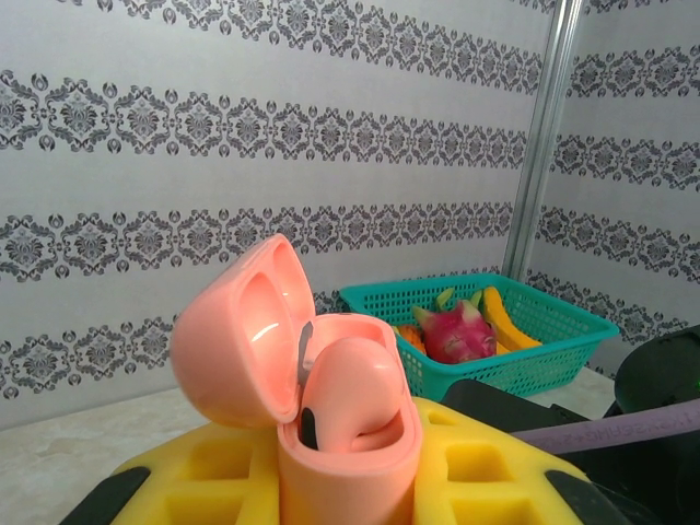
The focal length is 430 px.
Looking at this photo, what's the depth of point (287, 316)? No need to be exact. 0.08 m.
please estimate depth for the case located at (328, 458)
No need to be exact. 0.06 m.
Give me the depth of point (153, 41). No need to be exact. 0.45 m.
